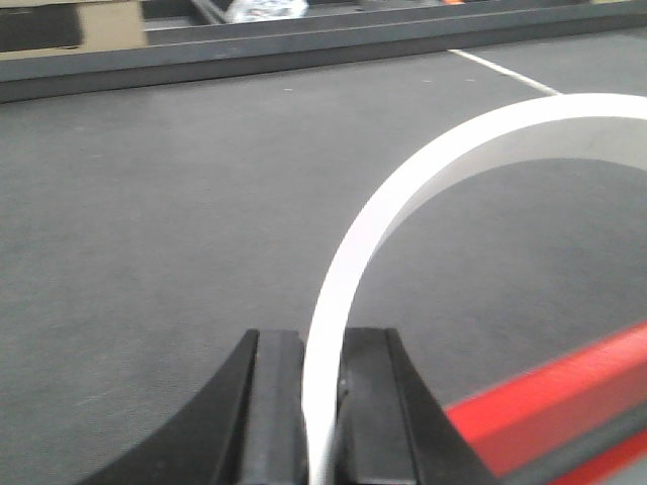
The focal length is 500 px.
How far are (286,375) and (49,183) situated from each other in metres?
0.725

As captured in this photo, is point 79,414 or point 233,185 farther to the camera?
point 233,185

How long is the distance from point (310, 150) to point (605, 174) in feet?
1.432

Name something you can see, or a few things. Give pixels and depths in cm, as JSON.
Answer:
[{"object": "dark grey table mat", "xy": [153, 223], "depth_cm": 62.8}, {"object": "white arc-shaped PVC pipe", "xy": [404, 193], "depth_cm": 20.5}]

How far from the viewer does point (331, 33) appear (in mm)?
1100

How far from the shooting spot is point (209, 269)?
554mm

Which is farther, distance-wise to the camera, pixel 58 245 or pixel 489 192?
pixel 489 192

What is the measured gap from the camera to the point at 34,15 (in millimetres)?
921

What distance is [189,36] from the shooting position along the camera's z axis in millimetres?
1139

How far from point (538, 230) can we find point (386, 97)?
46.0 cm

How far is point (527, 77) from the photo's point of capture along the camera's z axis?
1084mm

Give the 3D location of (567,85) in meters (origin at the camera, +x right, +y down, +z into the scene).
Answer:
(0.532, -0.283, 1.050)

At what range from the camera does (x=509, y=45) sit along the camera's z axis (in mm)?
1268

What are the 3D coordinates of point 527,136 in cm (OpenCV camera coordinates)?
(7.7, -3.0, 18.1)

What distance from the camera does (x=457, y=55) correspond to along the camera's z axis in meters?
1.193

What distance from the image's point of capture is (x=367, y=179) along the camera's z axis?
72.1 cm

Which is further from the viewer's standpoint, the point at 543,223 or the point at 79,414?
the point at 543,223

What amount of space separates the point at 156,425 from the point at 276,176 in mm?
405
